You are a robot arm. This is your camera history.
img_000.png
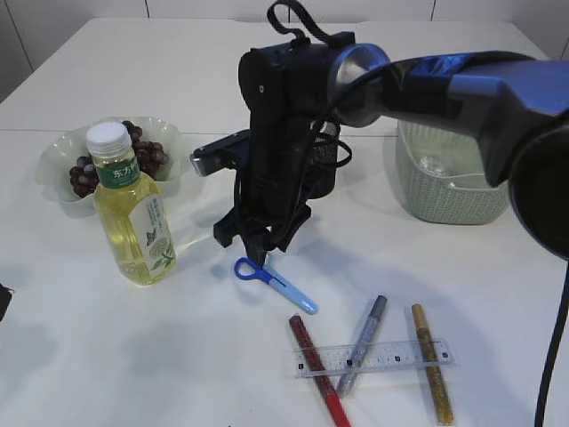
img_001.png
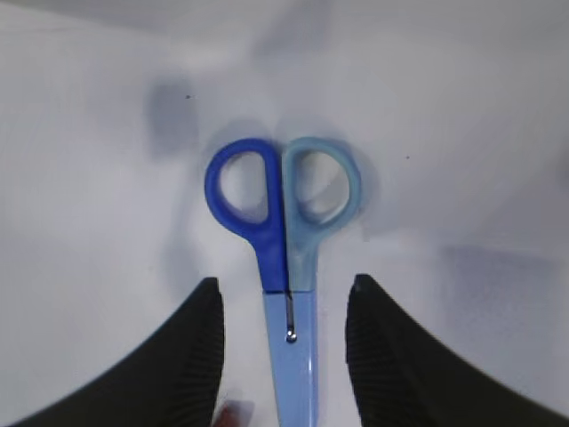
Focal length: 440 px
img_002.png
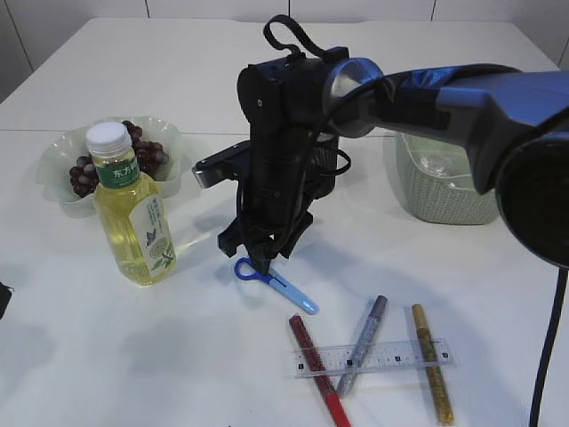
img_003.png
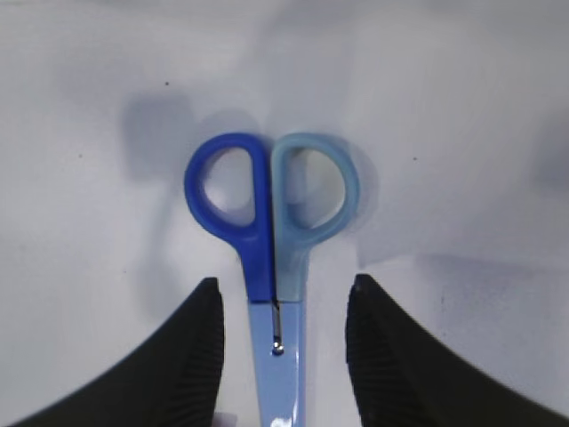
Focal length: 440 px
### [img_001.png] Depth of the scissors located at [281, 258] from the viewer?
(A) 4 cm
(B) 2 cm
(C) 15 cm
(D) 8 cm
C

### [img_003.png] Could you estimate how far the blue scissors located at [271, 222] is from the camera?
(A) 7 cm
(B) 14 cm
B

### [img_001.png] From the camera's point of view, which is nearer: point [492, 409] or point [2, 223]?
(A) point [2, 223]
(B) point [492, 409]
B

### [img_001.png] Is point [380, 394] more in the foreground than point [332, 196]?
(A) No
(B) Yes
B

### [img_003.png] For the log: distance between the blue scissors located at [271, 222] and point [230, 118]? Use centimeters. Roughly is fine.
3 cm.

